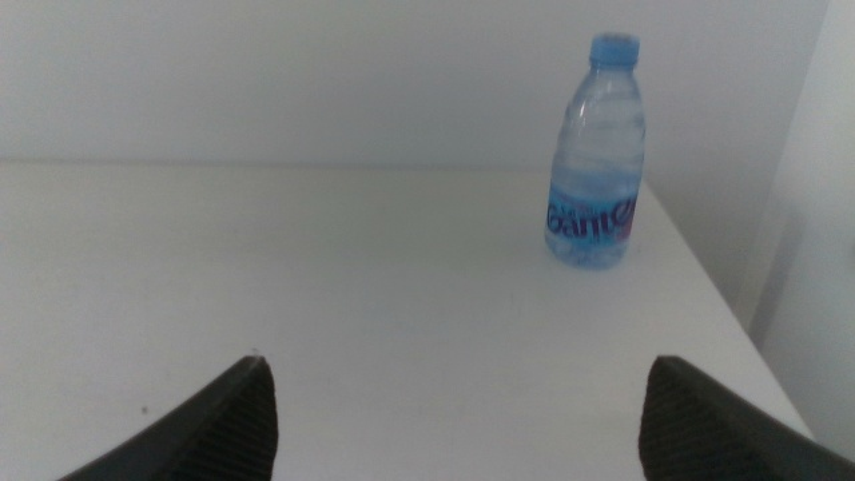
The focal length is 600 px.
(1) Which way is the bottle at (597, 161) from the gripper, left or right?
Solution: right
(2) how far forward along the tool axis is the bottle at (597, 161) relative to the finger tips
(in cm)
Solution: 32.7 centimeters
